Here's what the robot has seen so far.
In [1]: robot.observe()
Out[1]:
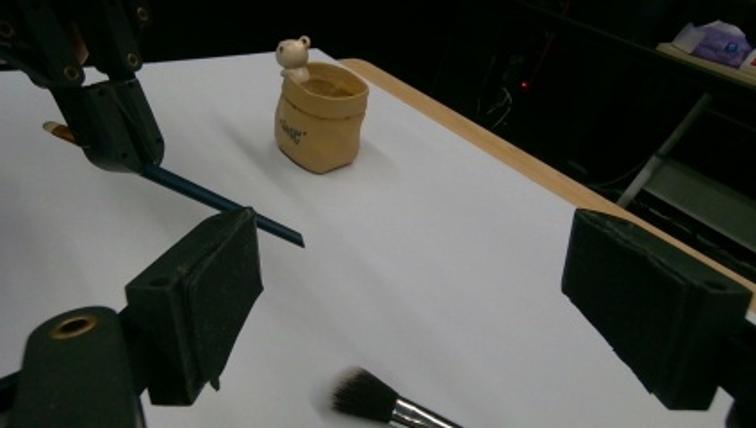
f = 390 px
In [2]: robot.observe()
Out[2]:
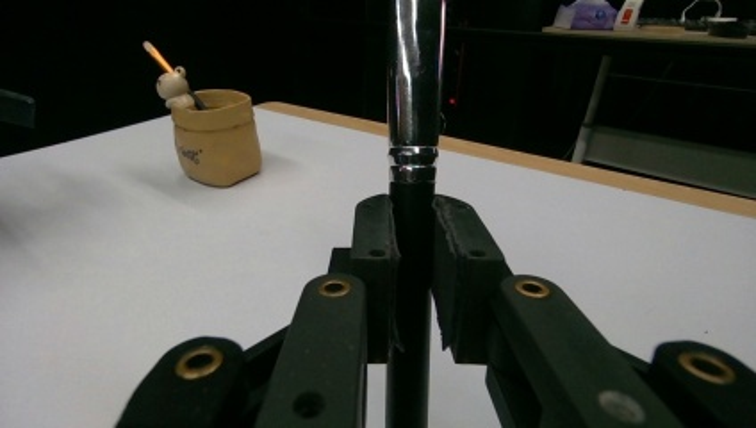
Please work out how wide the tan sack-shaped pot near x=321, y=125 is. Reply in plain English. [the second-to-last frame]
The tan sack-shaped pot near x=321, y=125 has a width of 8.0 cm.
